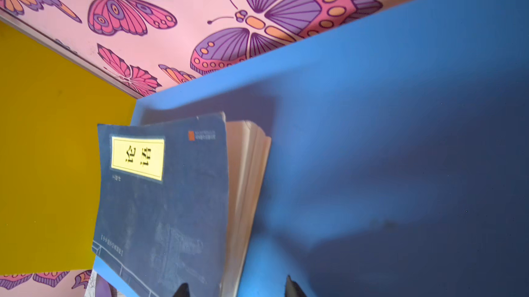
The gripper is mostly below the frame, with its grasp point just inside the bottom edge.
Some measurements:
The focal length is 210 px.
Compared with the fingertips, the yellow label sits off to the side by eighty millimetres to the left.
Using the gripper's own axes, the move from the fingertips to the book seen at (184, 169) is thirty-one millimetres to the left, thirty-four millimetres up and fifty-five millimetres forward.
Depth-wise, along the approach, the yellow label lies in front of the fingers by one hundred millimetres.
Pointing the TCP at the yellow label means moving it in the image up.
